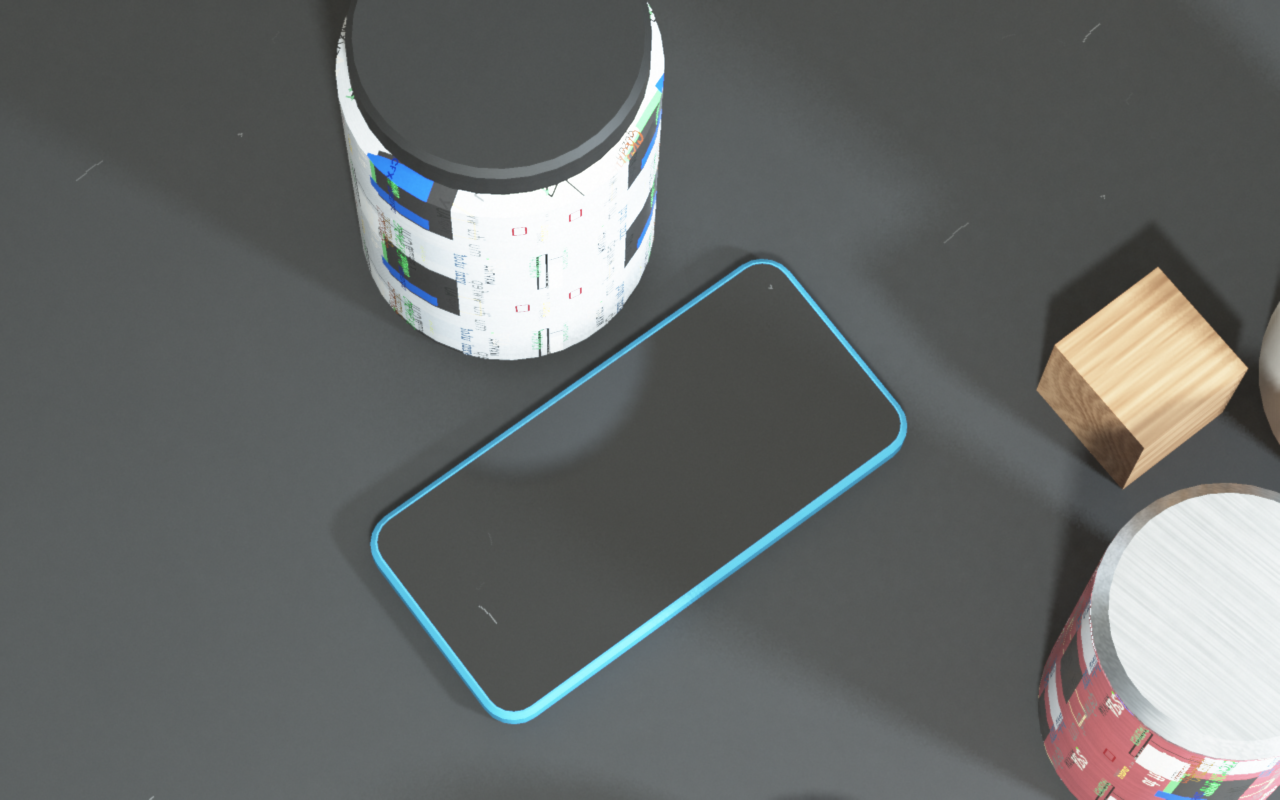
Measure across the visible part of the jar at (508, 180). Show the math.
Physical span ≈ 8.4 cm
Opposite edges: (352, 180), (656, 180)
Span in pixels = 656 - 352 = 304 px
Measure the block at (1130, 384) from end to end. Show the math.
Physical span ≈ 5.3 cm
Opposite edges: (1074, 433), (1204, 321)
Span in pixels = √((1204 - 1074)² + (433 - 321)²) = 172 px
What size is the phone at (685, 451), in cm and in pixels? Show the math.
Physical span ≈ 15.2 cm
Opposite edges: (431, 637), (843, 337)
Span in pixels = √((843 - 431)² + (637 - 337)²) = 510 px
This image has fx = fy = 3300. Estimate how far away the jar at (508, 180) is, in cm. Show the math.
Depth = focal length · physical span / span in pixels = 3300 · 8.4 / 304 = 91.2 cm
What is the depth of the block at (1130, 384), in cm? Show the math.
Depth = focal length · physical span / span in pixels = 3300 · 5.3 / 172 = 101.7 cm
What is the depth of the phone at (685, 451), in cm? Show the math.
Depth = focal length · physical span / span in pixels = 3300 · 15.2 / 510 = 98.4 cm
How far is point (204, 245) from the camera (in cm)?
99.2
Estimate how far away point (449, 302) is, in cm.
93.8
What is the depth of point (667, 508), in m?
0.960
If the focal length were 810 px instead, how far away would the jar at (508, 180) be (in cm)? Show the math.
Depth = focal length · physical span / span in pixels = 810 · 8.4 / 304 = 22.4 cm
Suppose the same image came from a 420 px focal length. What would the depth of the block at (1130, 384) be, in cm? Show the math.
Depth = focal length · physical span / span in pixels = 420 · 5.3 / 172 = 12.9 cm
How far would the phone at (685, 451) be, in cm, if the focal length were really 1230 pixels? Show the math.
Depth = focal length · physical span / span in pixels = 1230 · 15.2 / 510 = 36.7 cm
